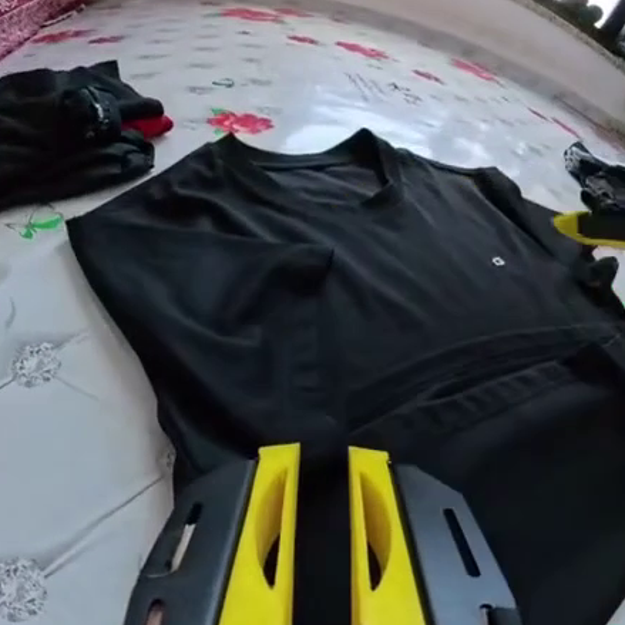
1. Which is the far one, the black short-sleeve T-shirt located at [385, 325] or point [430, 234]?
That would be point [430, 234].
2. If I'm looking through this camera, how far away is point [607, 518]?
Somewhere near 238 millimeters.
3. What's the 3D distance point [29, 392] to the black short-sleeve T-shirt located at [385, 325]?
approx 259 millimeters
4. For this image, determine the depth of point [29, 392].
Roughly 220 millimeters.
